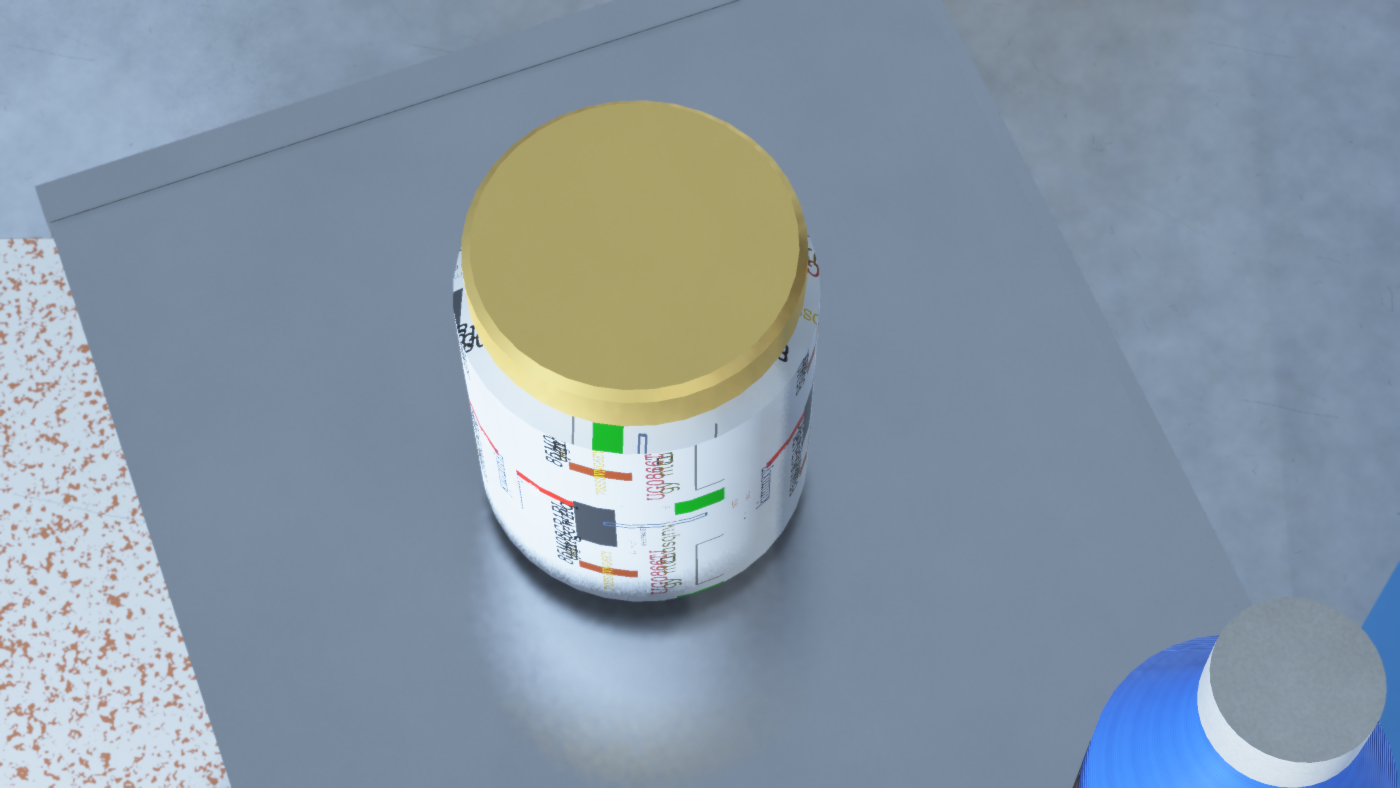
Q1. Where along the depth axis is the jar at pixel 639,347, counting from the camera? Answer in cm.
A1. The depth is 56.7 centimetres.

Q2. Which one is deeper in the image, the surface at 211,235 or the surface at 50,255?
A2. The surface at 50,255 is the more distant one.

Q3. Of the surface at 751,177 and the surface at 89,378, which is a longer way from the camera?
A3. Looks like the surface at 89,378.

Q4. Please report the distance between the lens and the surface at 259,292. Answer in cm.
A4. Approximately 69.6 centimetres.

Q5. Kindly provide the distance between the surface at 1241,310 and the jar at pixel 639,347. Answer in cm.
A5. Close to 191.9 centimetres.

